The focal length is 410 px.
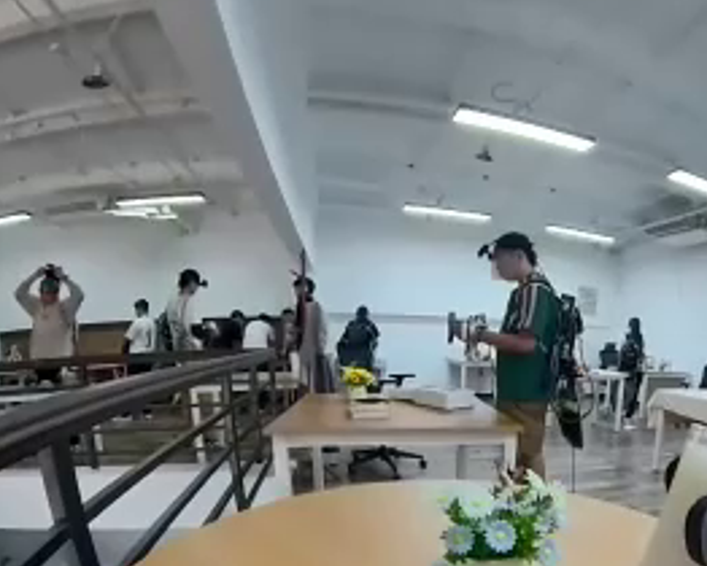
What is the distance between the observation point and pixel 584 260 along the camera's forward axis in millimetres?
6201

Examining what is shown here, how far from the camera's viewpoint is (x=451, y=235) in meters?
6.537

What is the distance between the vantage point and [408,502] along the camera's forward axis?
2.466ft

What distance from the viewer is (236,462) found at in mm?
1894

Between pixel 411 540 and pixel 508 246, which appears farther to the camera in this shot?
pixel 508 246

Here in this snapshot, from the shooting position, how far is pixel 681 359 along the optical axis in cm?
462.9

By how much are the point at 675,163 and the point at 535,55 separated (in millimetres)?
2560

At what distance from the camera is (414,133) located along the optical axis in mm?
4917

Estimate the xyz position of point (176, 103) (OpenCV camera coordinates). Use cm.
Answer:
(-178.7, -182.4, 432.2)

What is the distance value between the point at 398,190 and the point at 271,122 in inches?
151.60

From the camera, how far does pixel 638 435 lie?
148.38 inches

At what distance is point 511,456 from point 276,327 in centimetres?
522.4

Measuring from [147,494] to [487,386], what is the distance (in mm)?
4517

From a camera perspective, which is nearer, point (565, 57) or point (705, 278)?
point (565, 57)

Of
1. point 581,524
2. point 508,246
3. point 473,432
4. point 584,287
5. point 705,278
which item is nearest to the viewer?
point 581,524

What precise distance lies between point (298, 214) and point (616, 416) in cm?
444.2

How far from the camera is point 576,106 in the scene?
387.7 cm

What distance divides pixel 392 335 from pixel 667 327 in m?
4.318

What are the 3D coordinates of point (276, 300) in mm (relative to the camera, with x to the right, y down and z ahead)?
(-1199, 251, 6779)

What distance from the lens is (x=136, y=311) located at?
233.26 inches

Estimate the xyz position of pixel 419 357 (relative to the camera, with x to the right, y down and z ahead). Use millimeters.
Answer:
(983, 1109, 6230)

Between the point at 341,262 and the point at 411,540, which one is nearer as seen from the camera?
the point at 411,540

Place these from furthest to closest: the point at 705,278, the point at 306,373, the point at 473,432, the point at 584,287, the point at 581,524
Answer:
the point at 584,287 → the point at 705,278 → the point at 306,373 → the point at 473,432 → the point at 581,524
